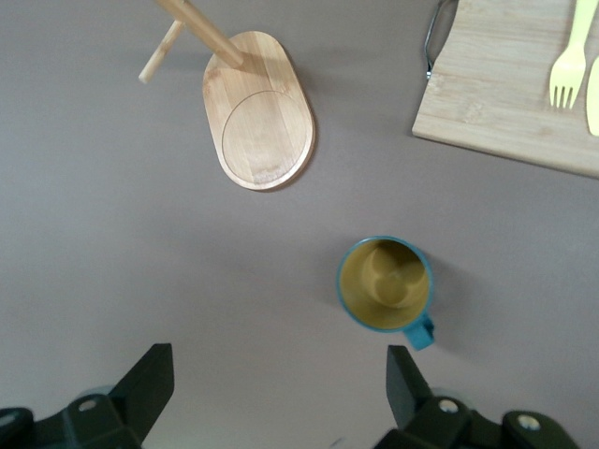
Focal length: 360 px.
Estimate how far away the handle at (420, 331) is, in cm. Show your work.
Real span ≈ 2.4 cm
Edges: (414, 322), (429, 345)
Span in pixels = √((429 − 414)² + (345 − 322)²) = 27 px
Distance from the camera = focal length × real span ÷ span in pixels = 360 × 2.4 ÷ 27 = 32.0 cm
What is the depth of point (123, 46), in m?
0.578
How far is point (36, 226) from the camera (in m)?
0.629
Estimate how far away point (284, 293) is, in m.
0.450
